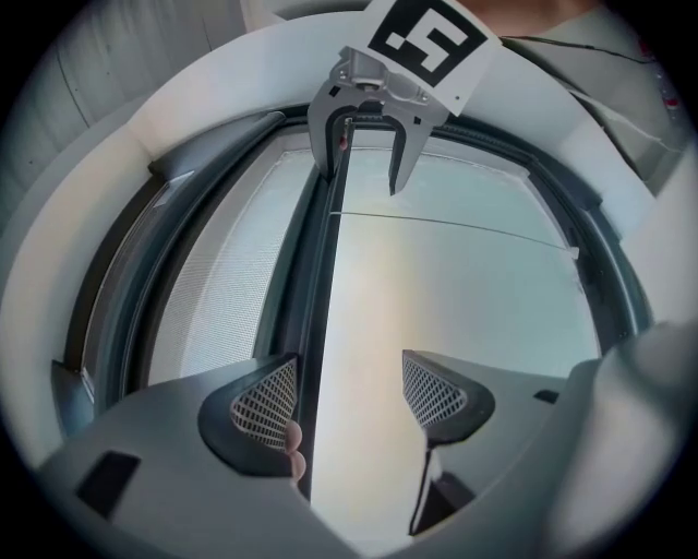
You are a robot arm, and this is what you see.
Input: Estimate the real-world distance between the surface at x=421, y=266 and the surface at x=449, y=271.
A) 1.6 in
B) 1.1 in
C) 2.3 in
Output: A
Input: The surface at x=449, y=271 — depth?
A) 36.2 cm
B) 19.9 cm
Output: B
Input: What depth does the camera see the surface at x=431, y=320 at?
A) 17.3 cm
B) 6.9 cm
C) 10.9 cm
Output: A
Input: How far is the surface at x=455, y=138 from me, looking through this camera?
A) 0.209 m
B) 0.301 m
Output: B
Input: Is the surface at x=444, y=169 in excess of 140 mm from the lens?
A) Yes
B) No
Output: A
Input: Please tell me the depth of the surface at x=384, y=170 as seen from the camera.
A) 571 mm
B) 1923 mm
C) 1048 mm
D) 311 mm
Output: D
